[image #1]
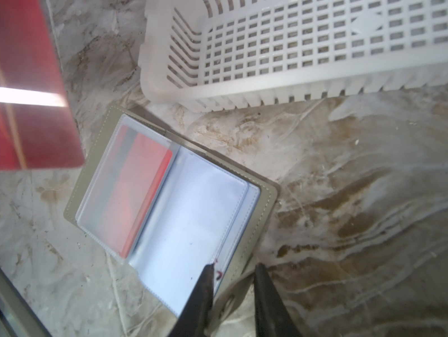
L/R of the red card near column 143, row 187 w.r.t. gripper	Left
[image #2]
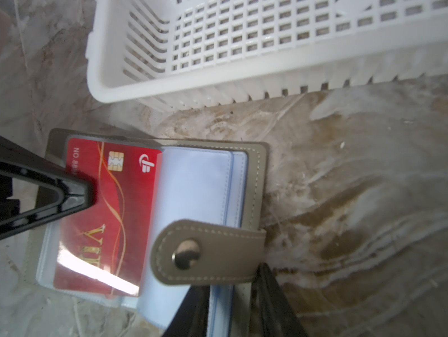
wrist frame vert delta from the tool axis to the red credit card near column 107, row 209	1.4 cm up
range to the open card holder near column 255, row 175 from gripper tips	4.9 cm
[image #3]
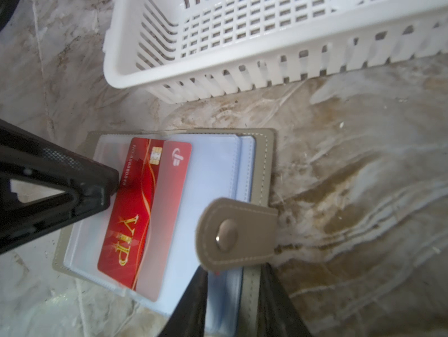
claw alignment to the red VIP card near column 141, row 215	6.0 cm left, 0.9 cm up
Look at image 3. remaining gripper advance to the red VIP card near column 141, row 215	3.2 cm
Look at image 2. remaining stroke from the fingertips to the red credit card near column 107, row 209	3.1 cm
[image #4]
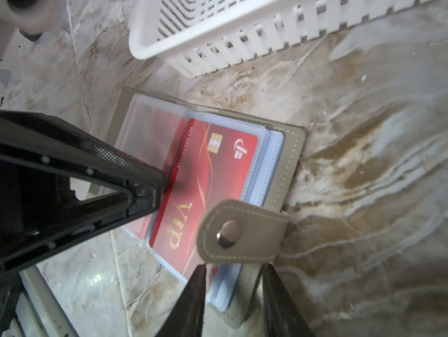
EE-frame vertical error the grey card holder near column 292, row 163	4.4 cm up
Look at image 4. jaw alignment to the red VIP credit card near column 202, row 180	2.1 cm left, 3.0 cm up
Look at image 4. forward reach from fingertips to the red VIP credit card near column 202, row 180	3.7 cm
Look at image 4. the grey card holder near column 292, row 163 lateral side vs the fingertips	Right
